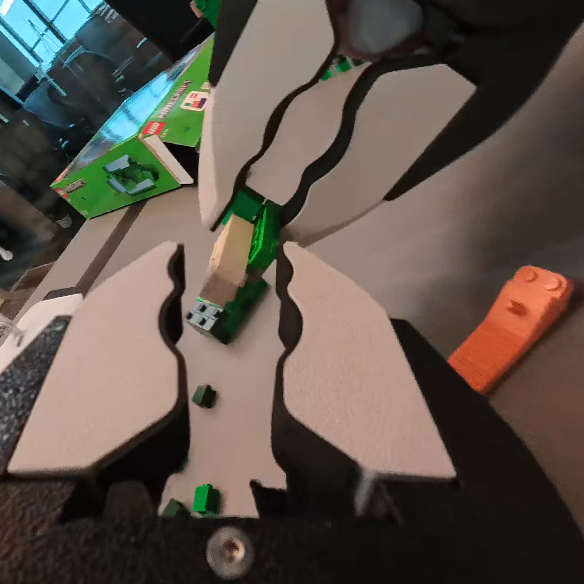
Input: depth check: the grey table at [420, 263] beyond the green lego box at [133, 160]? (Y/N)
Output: N.
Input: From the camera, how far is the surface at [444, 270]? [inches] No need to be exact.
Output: 8 inches.
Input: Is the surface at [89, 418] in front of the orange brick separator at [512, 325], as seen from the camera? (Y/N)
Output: Y.
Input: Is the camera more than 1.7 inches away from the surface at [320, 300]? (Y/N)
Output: Y.
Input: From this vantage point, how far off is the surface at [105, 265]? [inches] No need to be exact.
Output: 17 inches.
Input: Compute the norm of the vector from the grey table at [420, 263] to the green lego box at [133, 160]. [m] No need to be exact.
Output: 0.36 meters.
